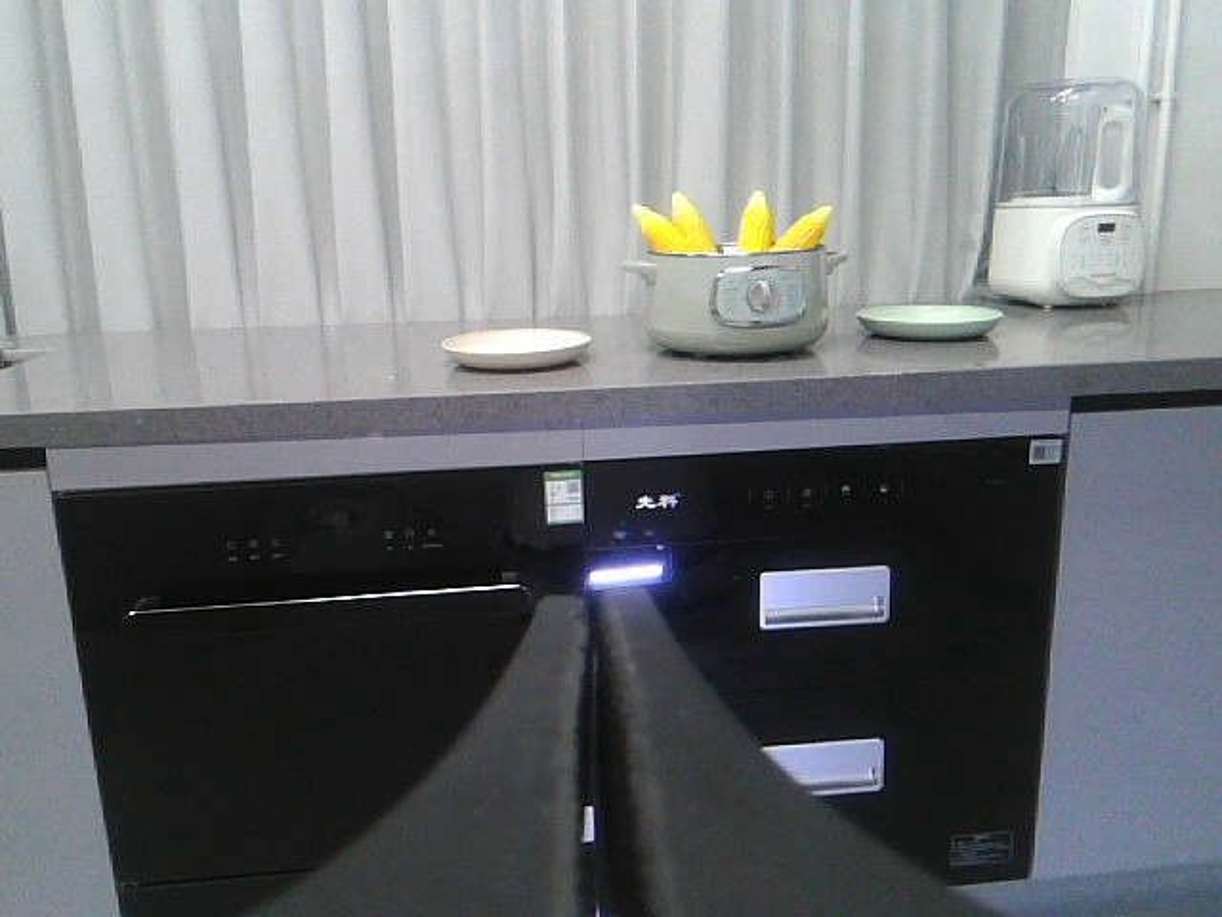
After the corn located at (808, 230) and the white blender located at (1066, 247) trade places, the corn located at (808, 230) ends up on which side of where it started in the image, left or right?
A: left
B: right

B

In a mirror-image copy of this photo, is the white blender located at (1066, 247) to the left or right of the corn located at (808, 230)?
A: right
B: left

B

